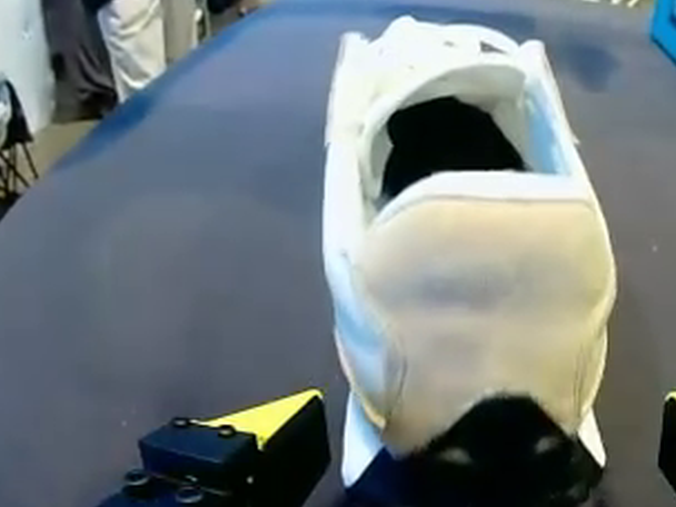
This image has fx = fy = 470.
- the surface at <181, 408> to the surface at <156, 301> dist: 7.0 centimetres
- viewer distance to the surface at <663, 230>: 22.5 centimetres
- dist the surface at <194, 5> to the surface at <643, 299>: 154.1 centimetres
